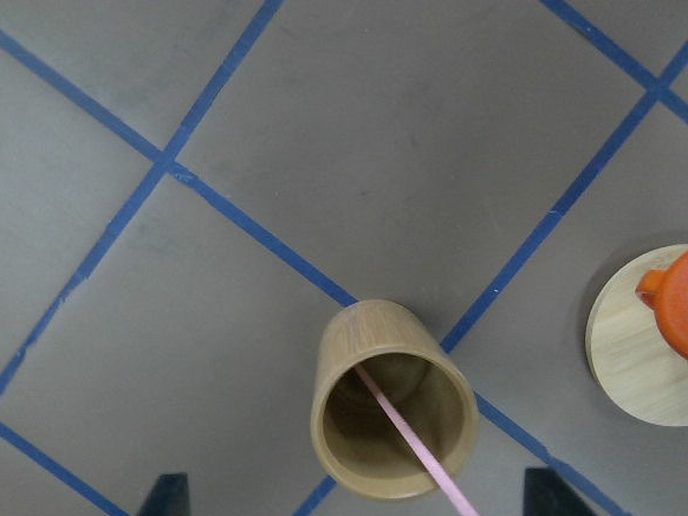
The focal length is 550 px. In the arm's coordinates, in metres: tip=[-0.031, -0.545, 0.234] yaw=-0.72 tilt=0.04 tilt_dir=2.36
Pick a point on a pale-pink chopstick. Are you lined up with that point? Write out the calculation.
Pale-pink chopstick: pixel (435, 471)
Going straight down, the gripper lands at: (341, 336)
Offset right in the picture ≈ 0.043 m
Offset up in the picture ≈ -0.042 m
Picture right, in the arm's axes = (cos(yaw), sin(yaw)) = (cos(-0.72), sin(-0.72)) = (0.752, -0.659)
Picture up, in the arm's axes = (-sin(yaw), cos(yaw)) = (0.659, 0.752)
Move = offset right * picture right + offset up * picture up = 0.043 * (0.752, -0.659) + (-0.042) * (0.659, 0.752) = (0.005, -0.060) m
Target = tip + move = (-0.031, -0.545) + (0.005, -0.060) = (-0.026, -0.605) m
Distance to move = sqrt(0.005^2 + (-0.060)^2) = 0.060 m
Lined up (within 0.02 m)? 0.060 >= 0.02, so no
